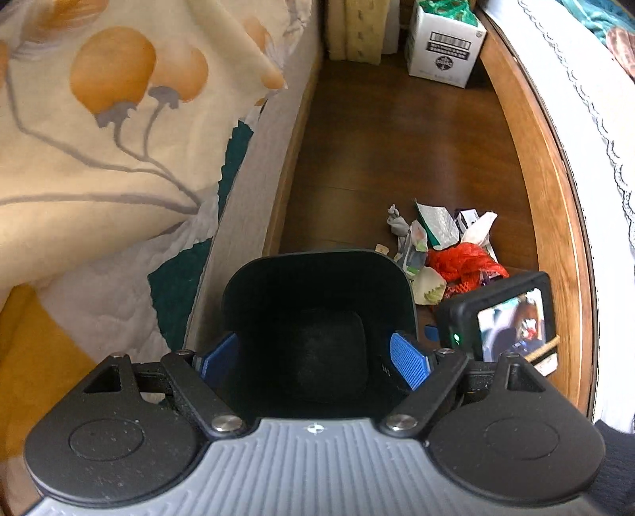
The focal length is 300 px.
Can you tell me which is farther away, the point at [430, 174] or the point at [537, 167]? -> The more distant is the point at [430, 174].
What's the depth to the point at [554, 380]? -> Looks like 31.8 cm.
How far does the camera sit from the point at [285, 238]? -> The point at [285, 238] sits about 60.0 cm away.
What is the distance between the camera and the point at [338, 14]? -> Somewhere near 55.2 cm.
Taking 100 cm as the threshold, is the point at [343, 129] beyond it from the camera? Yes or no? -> No.
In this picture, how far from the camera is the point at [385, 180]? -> The depth is 63.6 cm.
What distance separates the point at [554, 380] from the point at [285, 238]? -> About 56.3 cm apart.
